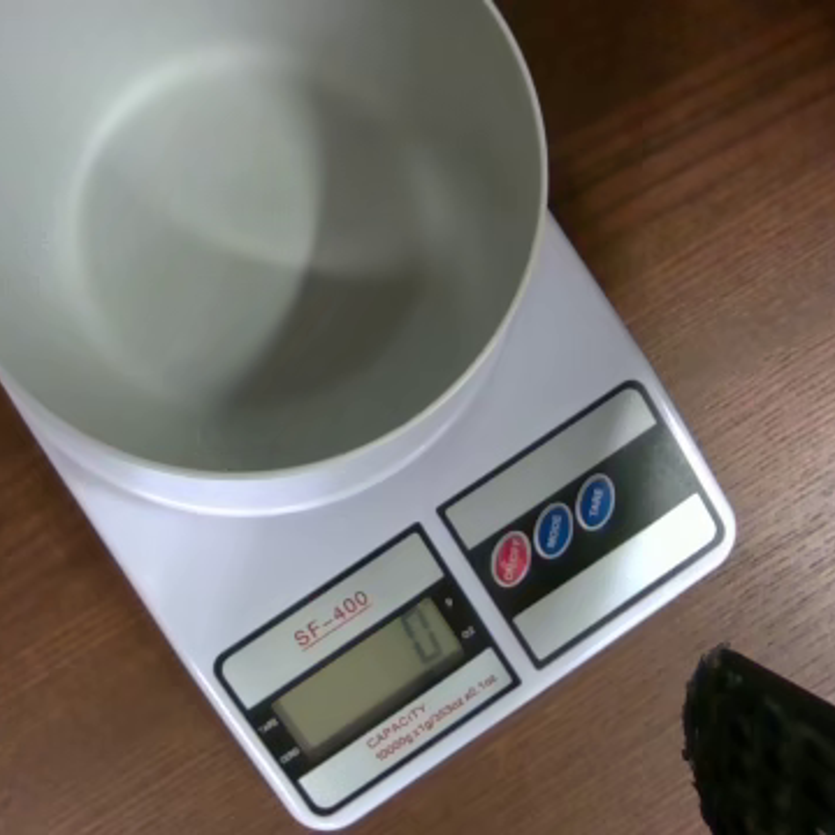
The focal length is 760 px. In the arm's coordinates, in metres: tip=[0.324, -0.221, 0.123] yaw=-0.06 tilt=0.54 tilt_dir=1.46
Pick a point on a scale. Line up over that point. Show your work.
Scale: pixel (379, 615)
Where the gripper would land: (329, 576)
Error right in the picture: about 0.014 m
Error up in the picture: about -0.011 m
Picture right, in the arm's axes = (cos(yaw), sin(yaw)) = (cos(-0.06), sin(-0.06)) = (0.998, -0.060)
Picture up, in the arm's axes = (-sin(yaw), cos(yaw)) = (0.060, 0.998)
Move = error right * picture right + error up * picture up = 0.014 * (0.998, -0.060) + (-0.011) * (0.060, 0.998) = (0.013, -0.012) m
New position = tip + move = (0.324, -0.221) + (0.013, -0.012) = (0.337, -0.233) m
Distance to move = sqrt(0.013^2 + (-0.012)^2) = 0.018 m
Lined up before moving (within 0.02 m)? 0.018 < 0.02, so yes
